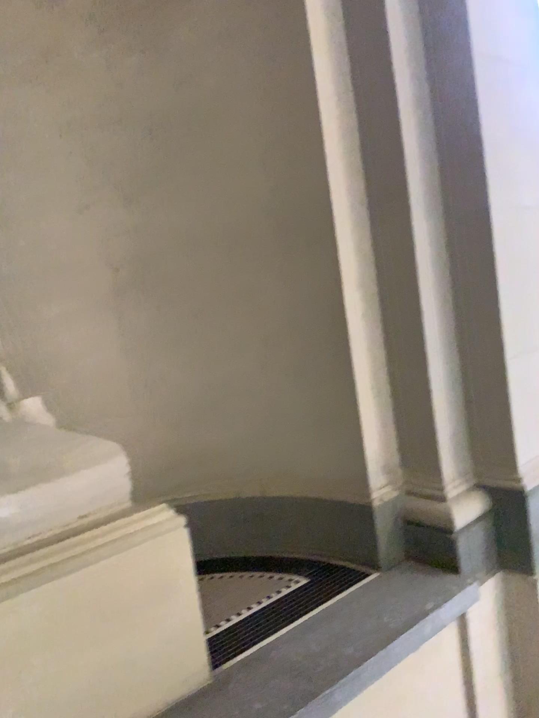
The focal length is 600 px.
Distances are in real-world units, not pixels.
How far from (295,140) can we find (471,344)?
95 cm

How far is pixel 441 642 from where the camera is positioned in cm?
201

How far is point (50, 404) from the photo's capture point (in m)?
2.33

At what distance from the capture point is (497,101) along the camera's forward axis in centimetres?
209

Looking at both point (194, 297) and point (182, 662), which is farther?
point (194, 297)

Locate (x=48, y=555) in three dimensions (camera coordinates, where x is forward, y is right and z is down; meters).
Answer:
(1.40, -0.52, 0.46)

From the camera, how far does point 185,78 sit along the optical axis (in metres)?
2.27

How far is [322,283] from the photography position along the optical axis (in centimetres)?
213

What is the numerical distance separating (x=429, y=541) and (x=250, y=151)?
5.07 feet

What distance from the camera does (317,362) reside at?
86.4 inches

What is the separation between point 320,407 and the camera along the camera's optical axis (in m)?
2.22

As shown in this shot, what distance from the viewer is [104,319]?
7.78 feet

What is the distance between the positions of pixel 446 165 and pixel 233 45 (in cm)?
89

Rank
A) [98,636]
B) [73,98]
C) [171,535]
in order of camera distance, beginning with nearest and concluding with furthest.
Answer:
[98,636] → [171,535] → [73,98]

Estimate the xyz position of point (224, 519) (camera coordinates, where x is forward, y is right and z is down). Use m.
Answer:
(2.42, -0.19, 0.65)

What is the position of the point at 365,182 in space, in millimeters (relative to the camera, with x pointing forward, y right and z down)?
(2137, 336, -622)

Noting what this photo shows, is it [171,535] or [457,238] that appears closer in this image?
[171,535]

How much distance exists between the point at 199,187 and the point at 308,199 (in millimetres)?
467

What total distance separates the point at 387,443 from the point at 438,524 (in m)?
0.34

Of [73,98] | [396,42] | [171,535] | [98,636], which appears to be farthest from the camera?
[73,98]

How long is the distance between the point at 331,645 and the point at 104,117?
2.01m

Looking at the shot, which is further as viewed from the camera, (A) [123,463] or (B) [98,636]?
(A) [123,463]

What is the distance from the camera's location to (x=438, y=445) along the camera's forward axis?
2.10 metres
